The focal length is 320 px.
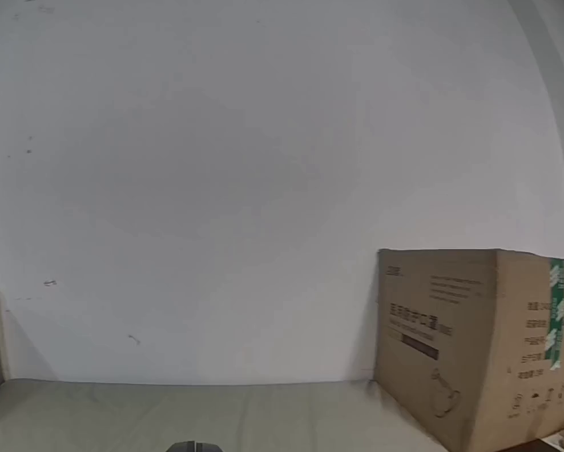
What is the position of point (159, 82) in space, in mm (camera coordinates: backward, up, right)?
(-1156, 585, -430)

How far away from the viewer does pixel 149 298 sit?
1061 mm

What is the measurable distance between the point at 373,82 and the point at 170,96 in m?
0.83

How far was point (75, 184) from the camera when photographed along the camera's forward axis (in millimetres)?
1050

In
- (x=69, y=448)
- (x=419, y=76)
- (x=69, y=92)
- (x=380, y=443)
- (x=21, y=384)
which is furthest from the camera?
(x=419, y=76)

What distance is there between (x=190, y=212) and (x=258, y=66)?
0.66 m

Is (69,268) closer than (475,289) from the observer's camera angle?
No

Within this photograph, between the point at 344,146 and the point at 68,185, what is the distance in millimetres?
1054

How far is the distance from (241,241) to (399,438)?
0.81 metres

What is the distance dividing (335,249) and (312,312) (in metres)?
0.25

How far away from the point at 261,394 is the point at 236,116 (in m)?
1.00

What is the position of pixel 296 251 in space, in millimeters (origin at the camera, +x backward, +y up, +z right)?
(-1184, -91, 53)

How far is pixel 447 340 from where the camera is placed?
78.5 centimetres

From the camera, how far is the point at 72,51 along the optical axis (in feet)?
3.62

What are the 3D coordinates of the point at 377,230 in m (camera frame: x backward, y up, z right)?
(-1.256, -0.005, 0.371)

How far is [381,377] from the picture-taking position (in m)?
1.12

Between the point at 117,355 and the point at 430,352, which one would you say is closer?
the point at 430,352

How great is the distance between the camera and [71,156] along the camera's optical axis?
105.8 cm

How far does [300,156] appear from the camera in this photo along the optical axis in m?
1.22

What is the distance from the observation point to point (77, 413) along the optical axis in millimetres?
695

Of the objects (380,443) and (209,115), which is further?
(209,115)

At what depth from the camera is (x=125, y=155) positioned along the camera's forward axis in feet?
3.61

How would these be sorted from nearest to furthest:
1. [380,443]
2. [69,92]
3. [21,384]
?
[380,443], [21,384], [69,92]
